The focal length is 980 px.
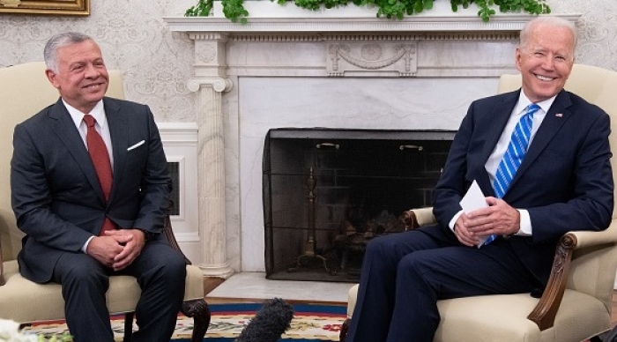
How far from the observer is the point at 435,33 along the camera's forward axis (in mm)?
5297

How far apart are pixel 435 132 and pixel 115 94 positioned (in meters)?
1.98

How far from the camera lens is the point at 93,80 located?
11.8ft

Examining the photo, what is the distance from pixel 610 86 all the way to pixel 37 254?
85.2 inches

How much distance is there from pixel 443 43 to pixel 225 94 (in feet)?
4.19

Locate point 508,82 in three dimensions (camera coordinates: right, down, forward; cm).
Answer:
(79, -35, 386)

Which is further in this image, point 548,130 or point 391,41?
point 391,41

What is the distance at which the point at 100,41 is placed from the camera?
572cm

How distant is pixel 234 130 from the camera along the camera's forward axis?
5.66 metres

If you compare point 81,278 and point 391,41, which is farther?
point 391,41

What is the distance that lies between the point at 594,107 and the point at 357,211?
2.37 metres

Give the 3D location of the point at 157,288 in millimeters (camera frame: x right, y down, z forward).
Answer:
(-531, 413, 3432)

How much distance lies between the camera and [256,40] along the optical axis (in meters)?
5.54

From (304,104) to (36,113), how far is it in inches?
80.2

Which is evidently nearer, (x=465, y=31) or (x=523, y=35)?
(x=523, y=35)

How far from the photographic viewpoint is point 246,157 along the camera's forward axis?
568 cm

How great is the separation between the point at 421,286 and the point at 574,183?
0.67 metres

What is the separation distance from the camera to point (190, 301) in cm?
359

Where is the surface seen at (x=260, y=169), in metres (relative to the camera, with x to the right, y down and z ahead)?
(-0.28, -0.01, 5.67)

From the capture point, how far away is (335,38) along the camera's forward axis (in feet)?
17.8

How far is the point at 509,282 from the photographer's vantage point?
320 centimetres
